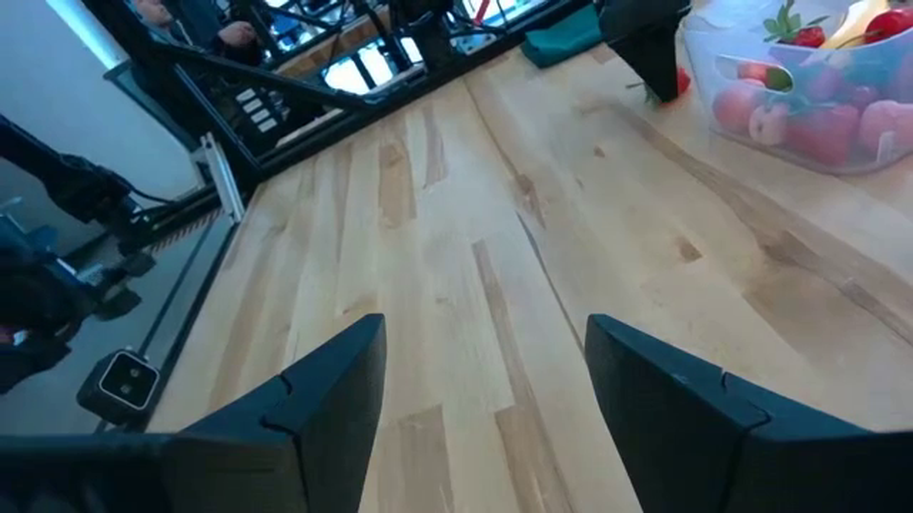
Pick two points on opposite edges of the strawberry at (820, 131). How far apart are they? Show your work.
Real size ~ 3.1 cm
Edge pixels: (814, 160), (826, 108)
Size in the image = sqrt((826 - 814)**2 + (160 - 108)**2) = 53 px
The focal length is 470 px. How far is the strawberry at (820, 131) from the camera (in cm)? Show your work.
Distance = focal length * real size / size in the image = 470 * 3.1 / 53 = 27.5 cm
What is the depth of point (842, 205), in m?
0.252
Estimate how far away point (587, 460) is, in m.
0.214
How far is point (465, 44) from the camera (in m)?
0.705
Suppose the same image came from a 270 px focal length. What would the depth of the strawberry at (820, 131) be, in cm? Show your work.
Distance = focal length * real size / size in the image = 270 * 3.1 / 53 = 15.8 cm
